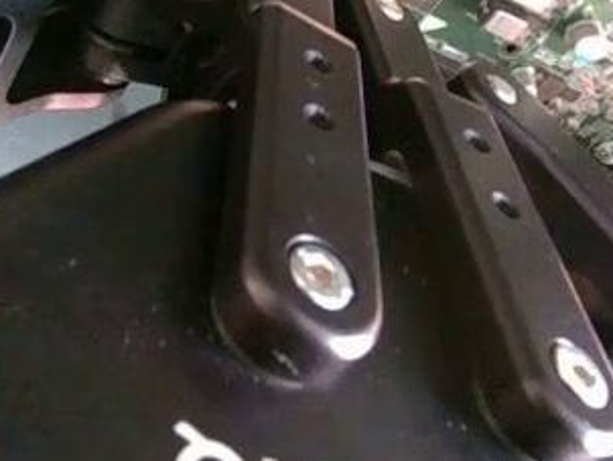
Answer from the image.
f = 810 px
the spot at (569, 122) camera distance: 24.1 centimetres.
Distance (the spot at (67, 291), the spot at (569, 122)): 20.7 centimetres.
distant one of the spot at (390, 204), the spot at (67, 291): The spot at (390, 204).
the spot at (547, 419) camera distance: 6.8 centimetres.
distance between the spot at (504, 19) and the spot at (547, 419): 15.5 centimetres.
